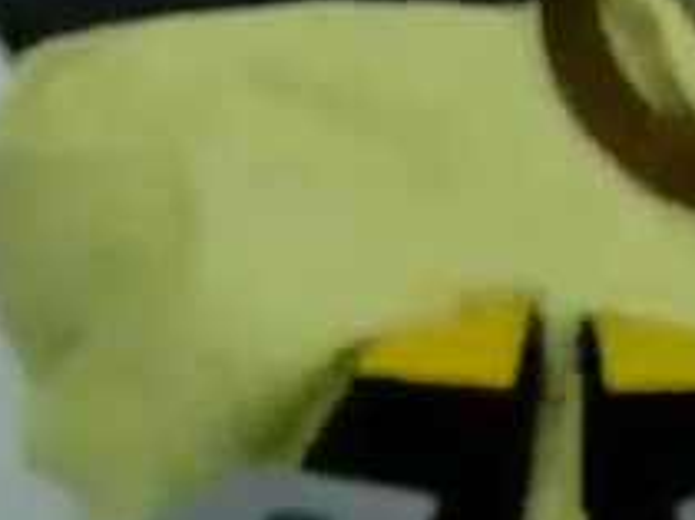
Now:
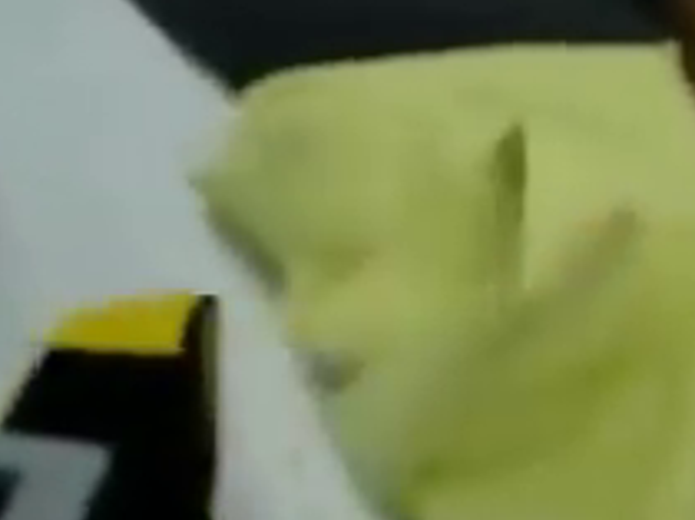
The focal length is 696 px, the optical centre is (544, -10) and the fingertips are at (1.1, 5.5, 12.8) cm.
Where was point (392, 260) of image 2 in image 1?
[124, 340]
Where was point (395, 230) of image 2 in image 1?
[147, 288]
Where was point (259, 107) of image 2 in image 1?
[27, 88]
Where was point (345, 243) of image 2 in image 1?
[87, 308]
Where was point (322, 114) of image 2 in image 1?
[83, 107]
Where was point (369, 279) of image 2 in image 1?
[91, 369]
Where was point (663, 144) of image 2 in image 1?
[511, 165]
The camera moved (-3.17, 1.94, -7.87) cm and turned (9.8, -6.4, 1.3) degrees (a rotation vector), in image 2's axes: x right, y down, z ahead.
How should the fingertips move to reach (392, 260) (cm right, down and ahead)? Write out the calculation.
In image 1: (124, 340)
Lens distortion: too large to triangulate
Depth by eye ≈ 19.7 cm
Right of the camera ≈ -4.6 cm
Down from the camera ≈ 8.2 cm
Offset = (right, down, depth) - fingertips = (-4.6, 8.2, 19.7) - (1.1, 5.5, 12.8) = (-5.7, 2.7, 6.9) cm
Is that point where the fingertips would close? no
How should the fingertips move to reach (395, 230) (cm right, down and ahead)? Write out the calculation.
In image 1: (147, 288)
Lens distortion: too large to triangulate
Depth by eye ≈ 20.6 cm
Right of the camera ≈ -4.7 cm
Down from the camera ≈ 7.5 cm
Offset = (right, down, depth) - fingertips = (-4.7, 7.5, 20.6) - (1.1, 5.5, 12.8) = (-5.8, 2.0, 7.8) cm
Is that point where the fingertips would close? no
